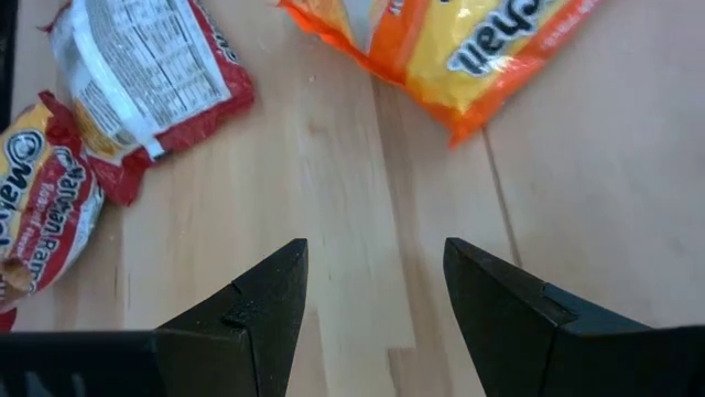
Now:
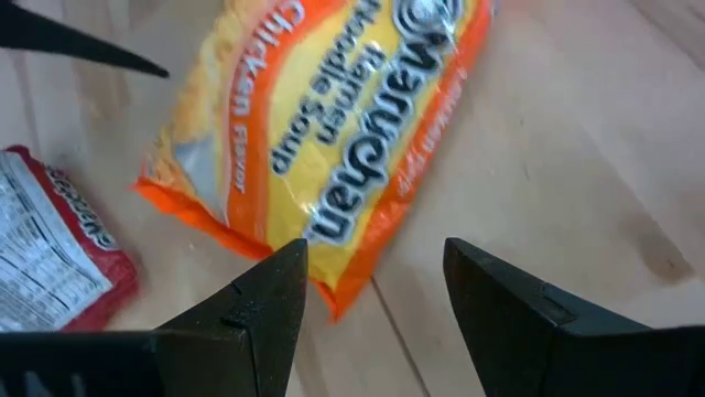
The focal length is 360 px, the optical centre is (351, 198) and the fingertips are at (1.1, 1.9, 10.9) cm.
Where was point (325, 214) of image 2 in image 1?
[471, 48]
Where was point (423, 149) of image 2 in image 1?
[577, 10]
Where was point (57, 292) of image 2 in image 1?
[180, 91]
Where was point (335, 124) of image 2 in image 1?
out of view
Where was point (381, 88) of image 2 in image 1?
out of view
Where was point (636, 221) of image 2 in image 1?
out of view
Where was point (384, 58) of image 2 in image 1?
out of view
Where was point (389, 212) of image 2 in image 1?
[526, 63]
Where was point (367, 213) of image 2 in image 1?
[506, 58]
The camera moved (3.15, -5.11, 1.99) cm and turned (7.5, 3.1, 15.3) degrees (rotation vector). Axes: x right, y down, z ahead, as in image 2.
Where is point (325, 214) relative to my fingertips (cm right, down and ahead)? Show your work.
Same point in image 1: (471, 48)
Lens distortion: small
Without the rotation = (471, 48) rotated by (-7.5, -3.1, -15.3) degrees = (410, 80)
Shift in y = 80 - 214 = -134 px
Pixels from centre = 80 - 198 = -118 px
Depth = (focal length · move down - pixels from centre · move ahead) / shift = (360 · (-5.11) - (-118) · 1.99) / (-134) = (-1839.6 - (-234.82)) / (-134) = -1604.78 / (-134) = 12.0 cm
Right of the camera = (x - centre x) · depth / focal length = (325 - 351) · 12.0 / 360 = -0.9 cm
Down from the camera = (y - centre y) · depth / focal length = (214 - 198) · 12.0 / 360 = 0.5 cm
Offset = (right, down, depth) - fingertips = (-0.9, 0.5, 12.0) - (1.1, 1.9, 10.9) = (-2.0, -1.4, 1.1) cm
Between the fingers? maybe
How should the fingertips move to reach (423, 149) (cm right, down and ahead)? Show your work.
Same point in image 1: (577, 10)
Lens distortion: small
Without the rotation = (577, 10) rotated by (-7.5, -3.1, -15.3) degrees = (492, 25)
Shift in y = 25 - 149 = -124 px
Pixels from centre = 25 - 198 = -173 px
Depth = (focal length · move down - pixels from centre · move ahead) / shift = (360 · (-5.11) - (-173) · 1.99) / (-124) = (-1839.6 - (-344.27)) / (-124) = -1495.33 / (-124) = 12.1 cm
Right of the camera = (x - centre x) · depth / focal length = (423 - 351) · 12.1 / 360 = 2.4 cm
Down from the camera = (y - centre y) · depth / focal length = (149 - 198) · 12.1 / 360 = -1.6 cm
Offset = (right, down, depth) - fingertips = (2.4, -1.6, 12.1) - (1.1, 1.9, 10.9) = (1.3, -3.5, 1.2) cm
Between the fingers? no
